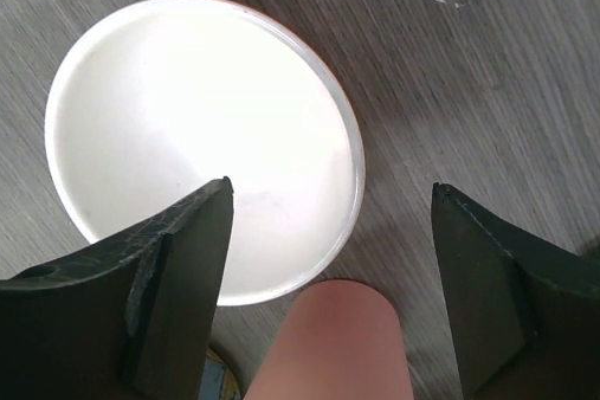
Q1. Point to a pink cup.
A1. [331, 349]

